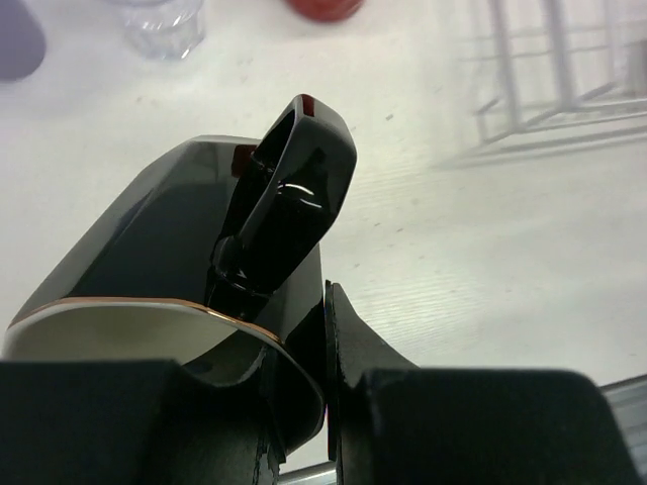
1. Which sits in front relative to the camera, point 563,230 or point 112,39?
point 112,39
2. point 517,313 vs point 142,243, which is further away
point 517,313
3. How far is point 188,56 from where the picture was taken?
~32.0 centimeters
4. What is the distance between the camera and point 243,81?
~32.9 centimeters
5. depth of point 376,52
~35.2 centimeters
